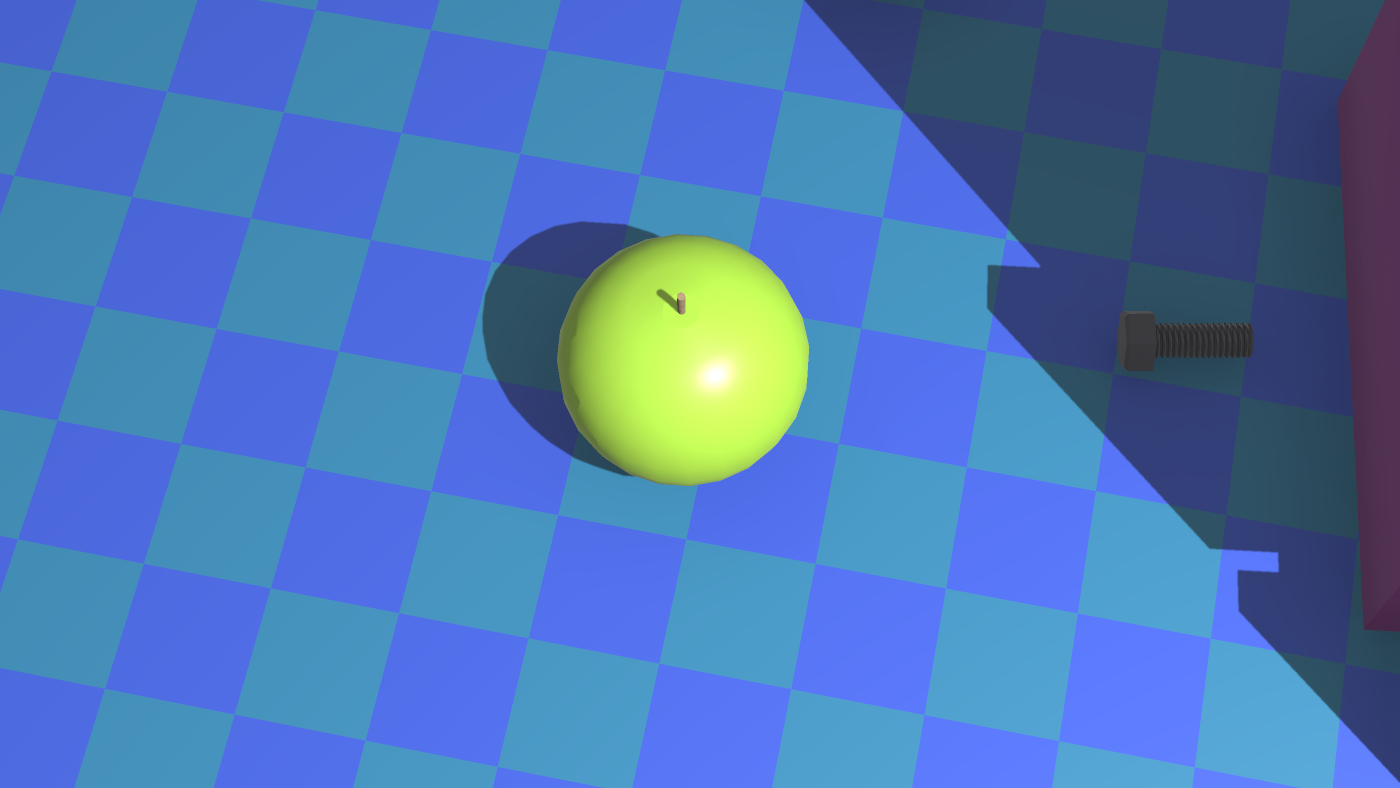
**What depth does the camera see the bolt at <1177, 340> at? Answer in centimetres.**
The bolt at <1177, 340> sits about 77.9cm away.

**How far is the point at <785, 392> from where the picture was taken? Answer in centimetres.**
Its depth is about 73.1cm.

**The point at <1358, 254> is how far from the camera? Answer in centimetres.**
About 78.7cm.

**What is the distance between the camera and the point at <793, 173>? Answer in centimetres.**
Depth: 82.0cm.

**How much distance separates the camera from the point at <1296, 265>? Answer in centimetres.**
80.5cm.

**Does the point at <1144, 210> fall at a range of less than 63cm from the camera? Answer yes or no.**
No.

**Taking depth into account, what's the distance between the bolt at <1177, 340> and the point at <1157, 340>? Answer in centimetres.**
Looks like 0.7cm.

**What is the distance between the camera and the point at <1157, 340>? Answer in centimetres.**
Roughly 77.8cm from the viewpoint.

